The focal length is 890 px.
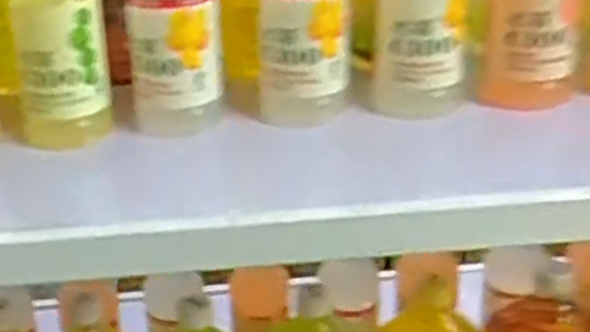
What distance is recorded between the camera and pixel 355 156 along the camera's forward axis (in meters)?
0.712

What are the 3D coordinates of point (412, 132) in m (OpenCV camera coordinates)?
(0.088, -0.026, 0.693)

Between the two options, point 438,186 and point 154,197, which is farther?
point 438,186

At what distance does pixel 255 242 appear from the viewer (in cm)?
51.1

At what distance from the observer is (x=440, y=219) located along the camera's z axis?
530mm

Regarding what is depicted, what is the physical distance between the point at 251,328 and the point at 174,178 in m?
0.279

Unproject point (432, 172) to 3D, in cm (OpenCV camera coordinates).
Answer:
(11.1, 0.5, 75.1)

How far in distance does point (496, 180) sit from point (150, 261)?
367 millimetres

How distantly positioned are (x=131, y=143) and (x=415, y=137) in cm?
21.9

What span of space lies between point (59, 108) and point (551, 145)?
390mm

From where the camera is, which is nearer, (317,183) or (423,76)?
(423,76)

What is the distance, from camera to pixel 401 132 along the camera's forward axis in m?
0.690

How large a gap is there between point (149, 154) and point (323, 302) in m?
0.234

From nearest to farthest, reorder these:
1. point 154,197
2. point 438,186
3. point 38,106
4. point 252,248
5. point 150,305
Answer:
point 252,248 < point 38,106 < point 154,197 < point 438,186 < point 150,305

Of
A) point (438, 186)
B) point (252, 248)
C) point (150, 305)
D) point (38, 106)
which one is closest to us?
point (252, 248)

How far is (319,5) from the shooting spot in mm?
594

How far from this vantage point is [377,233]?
53.0 cm

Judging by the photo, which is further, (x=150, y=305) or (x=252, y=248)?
(x=150, y=305)

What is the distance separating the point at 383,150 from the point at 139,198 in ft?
0.641

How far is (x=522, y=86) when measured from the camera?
68.8cm

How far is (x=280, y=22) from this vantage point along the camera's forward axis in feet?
2.108

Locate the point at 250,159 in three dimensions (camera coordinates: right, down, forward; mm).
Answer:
(-35, -5, 704)

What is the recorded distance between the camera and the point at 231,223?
496 mm
